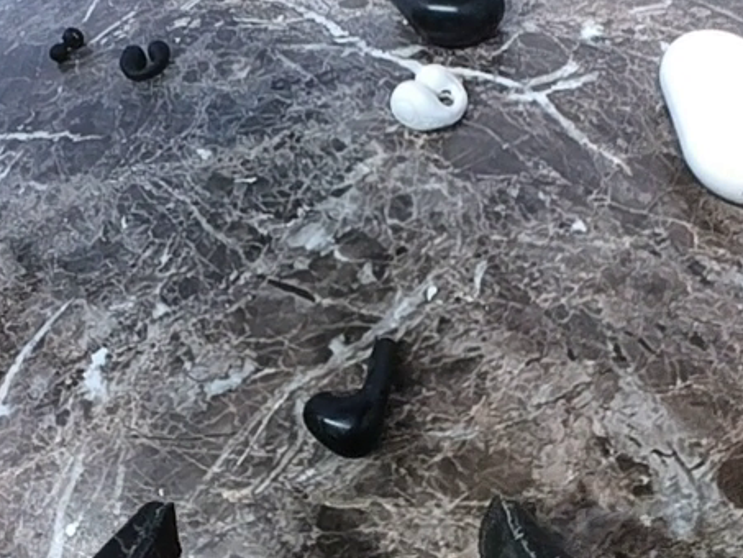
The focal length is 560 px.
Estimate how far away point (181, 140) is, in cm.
22.3
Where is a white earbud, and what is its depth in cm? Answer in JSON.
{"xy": [430, 97], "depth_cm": 17.4}
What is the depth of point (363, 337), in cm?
14.2
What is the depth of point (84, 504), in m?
0.13
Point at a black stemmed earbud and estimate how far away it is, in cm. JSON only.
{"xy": [353, 411], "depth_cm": 11.6}
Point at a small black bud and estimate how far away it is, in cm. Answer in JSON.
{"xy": [66, 43], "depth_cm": 33.0}
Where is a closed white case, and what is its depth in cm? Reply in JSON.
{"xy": [730, 115], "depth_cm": 12.1}
